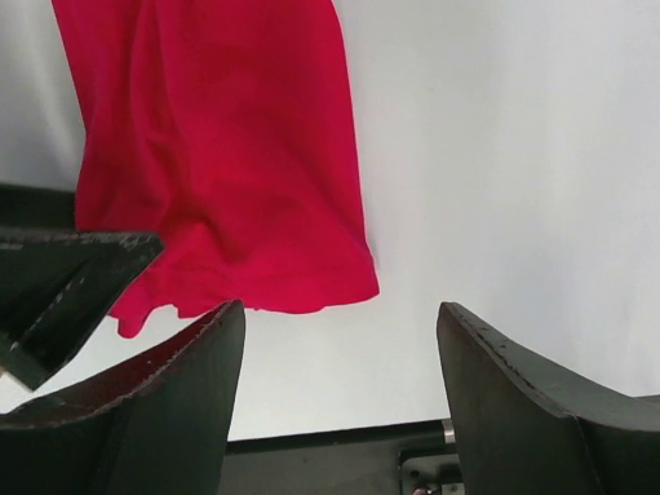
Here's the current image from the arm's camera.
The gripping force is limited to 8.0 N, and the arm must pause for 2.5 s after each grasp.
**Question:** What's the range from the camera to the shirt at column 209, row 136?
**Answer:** 27.1 centimeters

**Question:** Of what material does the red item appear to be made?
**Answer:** Soft fabric

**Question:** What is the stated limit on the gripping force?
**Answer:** 8.0 N

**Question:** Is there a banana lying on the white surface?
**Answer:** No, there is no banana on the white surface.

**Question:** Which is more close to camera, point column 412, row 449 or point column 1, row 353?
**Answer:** point column 1, row 353

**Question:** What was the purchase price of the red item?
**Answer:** Cannot be determined from the photo

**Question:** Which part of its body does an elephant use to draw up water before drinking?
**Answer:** An elephant uses its trunk to draw up water.

